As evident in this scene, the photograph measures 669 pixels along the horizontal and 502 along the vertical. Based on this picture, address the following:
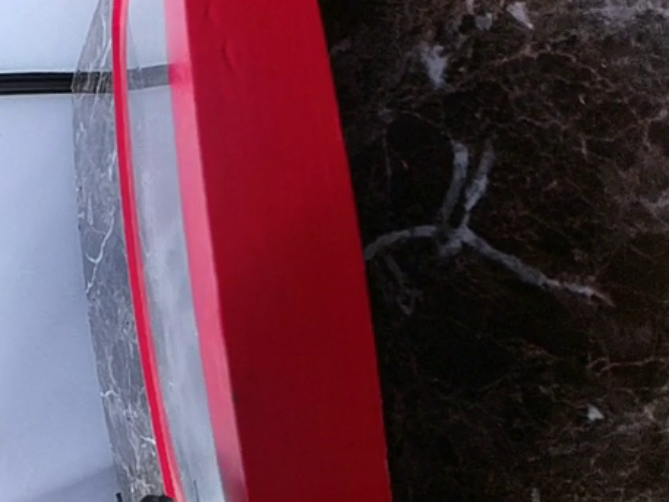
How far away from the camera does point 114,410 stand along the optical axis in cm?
60.1

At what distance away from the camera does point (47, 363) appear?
695mm

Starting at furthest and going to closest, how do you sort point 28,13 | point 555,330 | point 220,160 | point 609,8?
1. point 28,13
2. point 555,330
3. point 609,8
4. point 220,160

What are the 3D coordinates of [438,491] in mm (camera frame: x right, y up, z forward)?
(34, -75, 144)

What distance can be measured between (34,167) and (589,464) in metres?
0.86

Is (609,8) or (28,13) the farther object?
(28,13)

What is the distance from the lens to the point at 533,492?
11.5cm

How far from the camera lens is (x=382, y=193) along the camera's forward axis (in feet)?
0.52

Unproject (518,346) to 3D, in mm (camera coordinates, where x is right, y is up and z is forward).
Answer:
(47, -24, 120)

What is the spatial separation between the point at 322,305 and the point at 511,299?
0.07m

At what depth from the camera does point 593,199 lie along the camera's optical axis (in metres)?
0.10

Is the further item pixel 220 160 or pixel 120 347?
pixel 120 347

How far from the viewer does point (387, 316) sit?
16.0 centimetres

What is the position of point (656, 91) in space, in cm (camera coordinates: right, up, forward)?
(6.7, 3.3, 8.6)

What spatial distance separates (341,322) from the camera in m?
0.07

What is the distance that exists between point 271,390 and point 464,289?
84 millimetres

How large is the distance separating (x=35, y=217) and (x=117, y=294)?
35.4cm

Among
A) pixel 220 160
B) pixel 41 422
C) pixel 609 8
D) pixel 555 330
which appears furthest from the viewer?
pixel 41 422

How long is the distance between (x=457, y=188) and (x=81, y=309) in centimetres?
75.9

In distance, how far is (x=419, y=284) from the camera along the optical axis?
0.15 m

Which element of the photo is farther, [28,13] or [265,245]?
[28,13]

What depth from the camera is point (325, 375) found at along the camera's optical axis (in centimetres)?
6.5

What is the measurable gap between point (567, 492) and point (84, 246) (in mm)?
725
